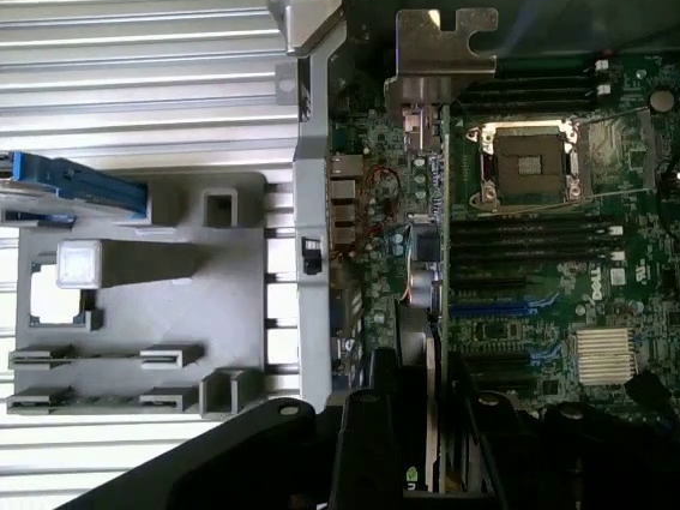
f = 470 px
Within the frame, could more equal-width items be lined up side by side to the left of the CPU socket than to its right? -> Yes
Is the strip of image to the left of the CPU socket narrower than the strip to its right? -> No
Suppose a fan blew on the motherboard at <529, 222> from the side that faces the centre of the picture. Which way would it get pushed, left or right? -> Right
